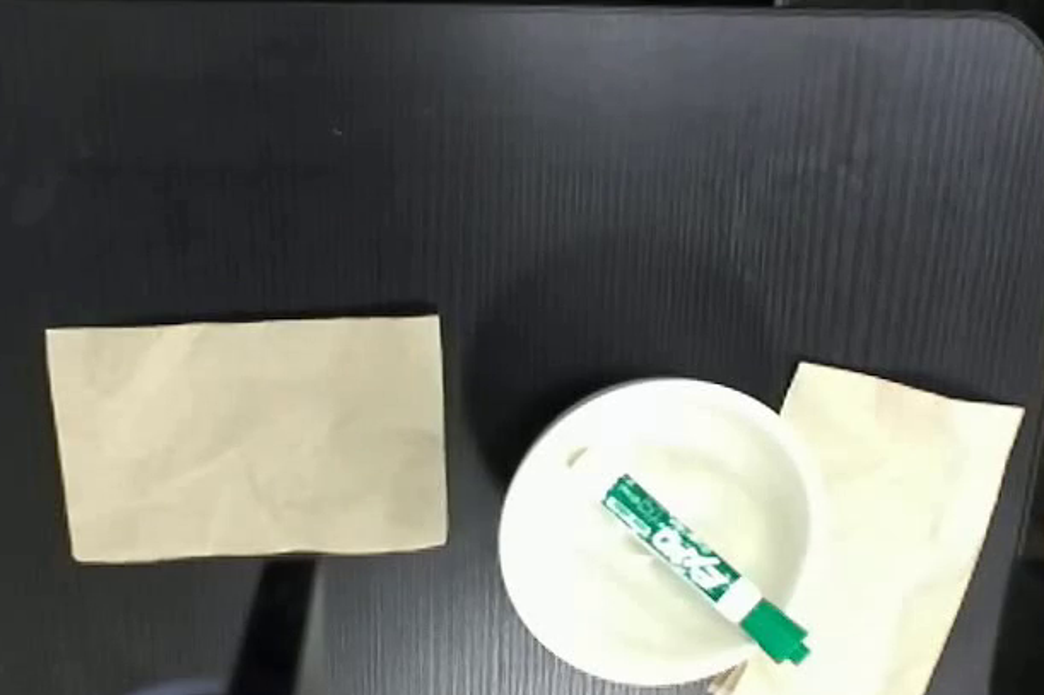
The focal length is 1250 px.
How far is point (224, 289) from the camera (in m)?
0.52
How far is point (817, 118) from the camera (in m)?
0.50
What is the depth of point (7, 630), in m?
0.57
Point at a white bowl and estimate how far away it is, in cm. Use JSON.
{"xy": [703, 439], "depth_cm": 52.9}
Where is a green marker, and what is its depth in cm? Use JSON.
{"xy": [732, 593], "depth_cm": 52.5}
